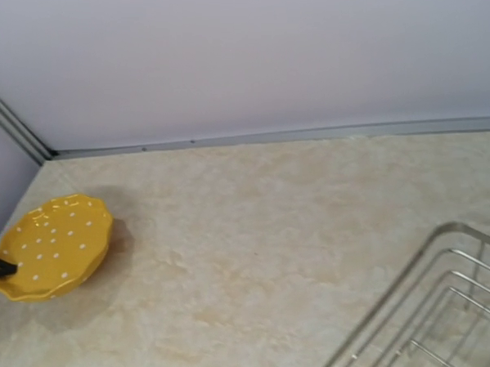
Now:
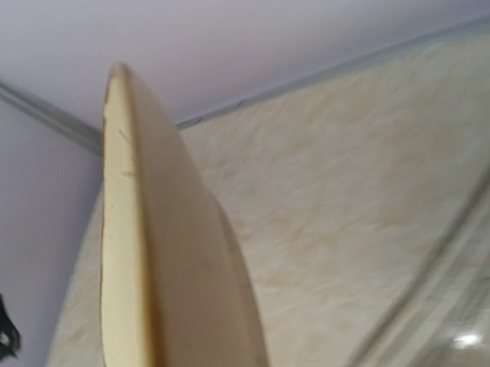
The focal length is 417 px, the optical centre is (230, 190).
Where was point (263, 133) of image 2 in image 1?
[213, 175]
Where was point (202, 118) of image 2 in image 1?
[150, 147]
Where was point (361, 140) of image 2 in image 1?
[308, 201]
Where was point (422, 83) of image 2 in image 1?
[371, 164]
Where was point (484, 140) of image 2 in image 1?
[419, 223]
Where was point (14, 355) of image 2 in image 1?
out of view
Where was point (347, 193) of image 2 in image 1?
[288, 246]
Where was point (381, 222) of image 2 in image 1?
[318, 278]
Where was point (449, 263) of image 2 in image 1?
[376, 322]
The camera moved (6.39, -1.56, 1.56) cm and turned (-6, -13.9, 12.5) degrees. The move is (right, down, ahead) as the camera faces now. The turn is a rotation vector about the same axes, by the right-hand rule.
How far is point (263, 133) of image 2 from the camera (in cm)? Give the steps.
Same point in image 1: (213, 175)
Lens distortion: small
Corrected for the turn = (213, 175) rotated by (6, 13.9, -12.5) degrees = (307, 123)
Parallax in x = 307 − 263 = 44 px
Pixels from centre = 307 − 230 = 77 px
Depth = (focal length × move right − pixels from centre × move ahead) ÷ parallax = (417 × 6.39 − 77 × 1.56) ÷ 44 = (2664.63 − 120.12) ÷ 44 = 2544.51 ÷ 44 = 57.8 cm
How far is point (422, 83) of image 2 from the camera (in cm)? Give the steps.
Same point in image 1: (371, 164)
Lens distortion: too large to triangulate
Estimated depth ≈ 43.1 cm
